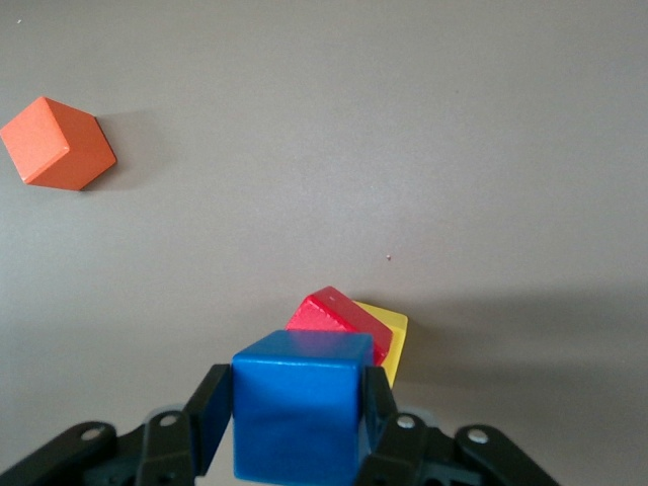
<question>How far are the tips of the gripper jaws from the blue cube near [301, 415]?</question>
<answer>0.026 metres</answer>
